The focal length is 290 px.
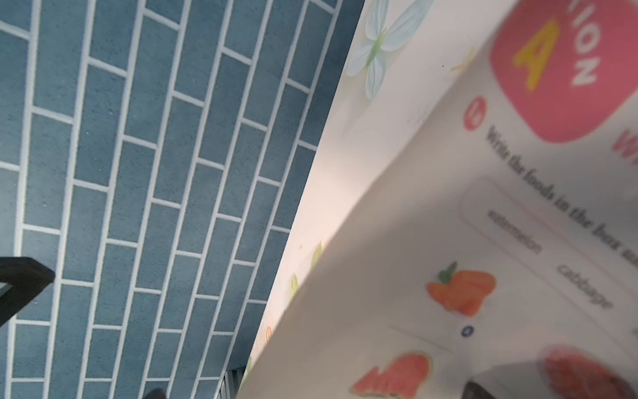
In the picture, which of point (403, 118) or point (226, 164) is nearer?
point (403, 118)

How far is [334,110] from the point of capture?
344mm

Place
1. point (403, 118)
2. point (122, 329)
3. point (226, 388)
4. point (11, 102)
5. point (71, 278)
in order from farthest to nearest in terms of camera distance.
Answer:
point (226, 388) → point (122, 329) → point (71, 278) → point (11, 102) → point (403, 118)

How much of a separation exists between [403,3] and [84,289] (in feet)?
1.541

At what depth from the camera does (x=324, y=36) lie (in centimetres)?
38.4

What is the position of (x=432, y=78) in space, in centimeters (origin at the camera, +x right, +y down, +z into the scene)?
(7.9, -7.7, 21.8)

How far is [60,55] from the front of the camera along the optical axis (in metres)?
0.292

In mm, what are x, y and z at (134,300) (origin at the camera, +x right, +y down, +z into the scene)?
(-259, 133, 389)

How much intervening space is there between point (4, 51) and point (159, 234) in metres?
0.217

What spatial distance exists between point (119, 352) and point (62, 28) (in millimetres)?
385

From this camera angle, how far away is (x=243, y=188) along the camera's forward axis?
0.402 metres

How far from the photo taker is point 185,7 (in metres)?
0.320

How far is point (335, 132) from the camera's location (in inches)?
13.05

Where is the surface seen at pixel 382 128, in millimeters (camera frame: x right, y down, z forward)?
(53, -54, 257)

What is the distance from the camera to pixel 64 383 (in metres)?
0.384

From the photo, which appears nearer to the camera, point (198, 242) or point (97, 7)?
point (97, 7)

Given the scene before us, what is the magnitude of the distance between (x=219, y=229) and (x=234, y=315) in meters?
0.144

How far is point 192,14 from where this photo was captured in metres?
0.325

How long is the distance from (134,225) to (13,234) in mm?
122

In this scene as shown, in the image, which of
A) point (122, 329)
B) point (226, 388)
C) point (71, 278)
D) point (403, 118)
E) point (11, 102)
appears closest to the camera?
point (403, 118)

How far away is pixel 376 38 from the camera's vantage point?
30.1cm

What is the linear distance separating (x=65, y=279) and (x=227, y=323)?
8.79 inches
